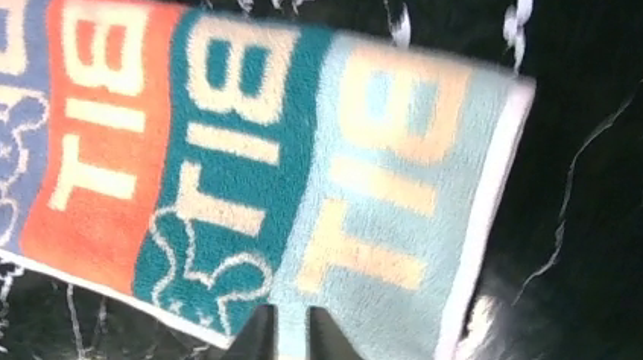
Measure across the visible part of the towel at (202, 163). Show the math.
Actual size ≈ 12.2 cm
Edges: (167, 322), (235, 17)
Apparent size = √((235 − 167)² + (322 − 17)²) = 312 px
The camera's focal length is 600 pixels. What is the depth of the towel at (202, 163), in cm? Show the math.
Depth = focal length × actual size ÷ apparent size = 600 × 12.2 ÷ 312 = 23.5 cm
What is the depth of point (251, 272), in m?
0.23
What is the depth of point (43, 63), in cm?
25.0
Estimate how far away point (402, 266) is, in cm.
20.8
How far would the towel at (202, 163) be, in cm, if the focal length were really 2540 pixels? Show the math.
Depth = focal length × actual size ÷ apparent size = 2540 × 12.2 ÷ 312 = 99.3 cm
